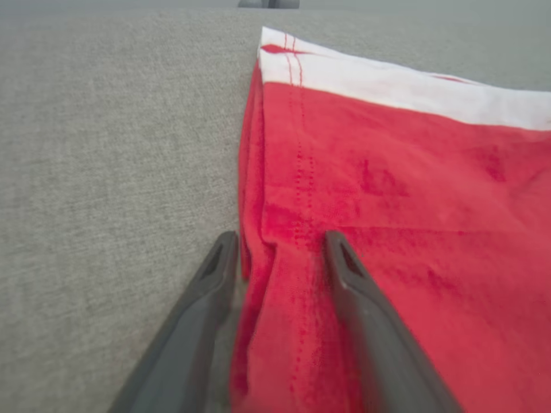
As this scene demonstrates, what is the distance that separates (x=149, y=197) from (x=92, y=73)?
0.229 ft

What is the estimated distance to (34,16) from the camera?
138 mm

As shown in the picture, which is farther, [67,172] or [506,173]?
[506,173]

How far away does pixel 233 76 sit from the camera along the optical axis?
143 millimetres

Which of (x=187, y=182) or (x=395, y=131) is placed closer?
(x=187, y=182)

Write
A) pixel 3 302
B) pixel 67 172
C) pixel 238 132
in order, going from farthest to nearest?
pixel 238 132
pixel 67 172
pixel 3 302

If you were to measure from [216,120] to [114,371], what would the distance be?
0.314 feet

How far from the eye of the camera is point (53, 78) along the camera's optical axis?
0.117 meters

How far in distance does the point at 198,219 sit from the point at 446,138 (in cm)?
12.6

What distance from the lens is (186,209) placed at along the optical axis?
97 mm

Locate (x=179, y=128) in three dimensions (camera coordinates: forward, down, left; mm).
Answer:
(116, -31, 38)

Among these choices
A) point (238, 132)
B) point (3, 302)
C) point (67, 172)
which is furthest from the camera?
point (238, 132)

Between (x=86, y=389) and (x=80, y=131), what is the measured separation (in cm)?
8.5

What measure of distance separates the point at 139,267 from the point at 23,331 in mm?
30

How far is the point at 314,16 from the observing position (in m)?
0.202

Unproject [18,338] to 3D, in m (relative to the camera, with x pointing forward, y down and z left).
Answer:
(0.068, 0.033, 0.064)

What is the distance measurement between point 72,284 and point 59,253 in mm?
10

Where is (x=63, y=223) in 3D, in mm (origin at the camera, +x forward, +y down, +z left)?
(85, 5, 63)

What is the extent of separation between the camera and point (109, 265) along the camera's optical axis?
0.082 metres

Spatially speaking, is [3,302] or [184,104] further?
[184,104]

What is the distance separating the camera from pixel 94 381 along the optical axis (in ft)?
0.220

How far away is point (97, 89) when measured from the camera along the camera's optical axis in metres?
0.119

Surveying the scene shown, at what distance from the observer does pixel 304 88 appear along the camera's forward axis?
0.136 m
